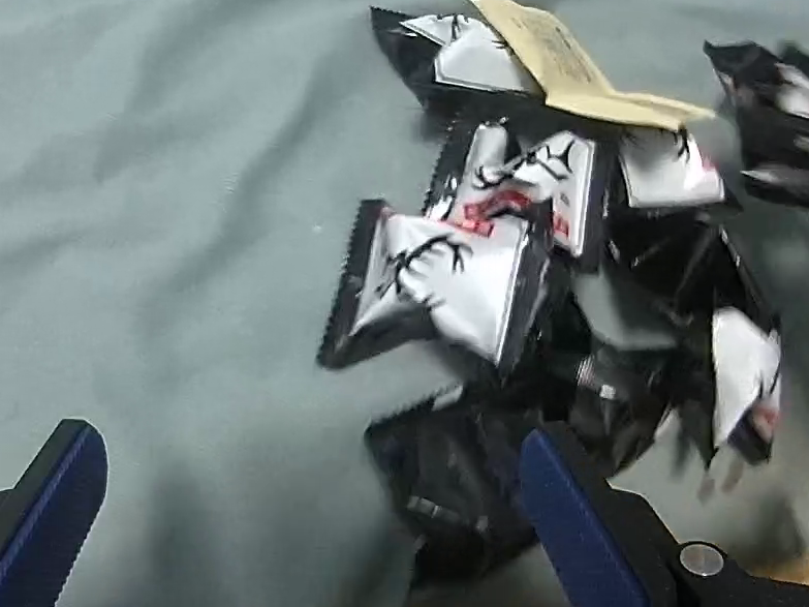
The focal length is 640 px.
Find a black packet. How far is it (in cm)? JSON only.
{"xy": [416, 275], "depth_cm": 17.0}
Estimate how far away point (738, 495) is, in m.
0.186
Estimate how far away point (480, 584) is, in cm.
16.6
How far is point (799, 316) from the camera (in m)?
0.217
